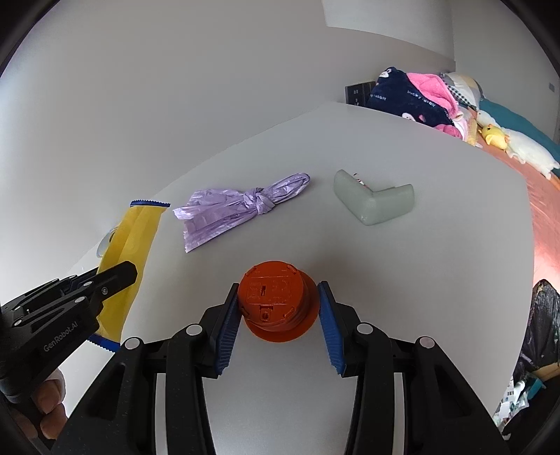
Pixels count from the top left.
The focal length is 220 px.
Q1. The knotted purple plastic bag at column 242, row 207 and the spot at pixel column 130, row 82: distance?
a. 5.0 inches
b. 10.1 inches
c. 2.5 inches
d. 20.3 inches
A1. b

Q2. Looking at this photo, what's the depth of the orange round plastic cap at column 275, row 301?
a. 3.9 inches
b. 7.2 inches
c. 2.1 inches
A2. a

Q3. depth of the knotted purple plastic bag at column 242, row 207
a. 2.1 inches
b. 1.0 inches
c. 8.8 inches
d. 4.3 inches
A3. c

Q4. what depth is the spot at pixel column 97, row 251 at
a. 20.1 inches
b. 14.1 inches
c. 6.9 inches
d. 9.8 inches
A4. d

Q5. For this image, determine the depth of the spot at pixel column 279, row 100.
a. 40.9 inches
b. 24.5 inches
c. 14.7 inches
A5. c

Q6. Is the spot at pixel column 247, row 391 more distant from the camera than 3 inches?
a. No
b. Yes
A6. b

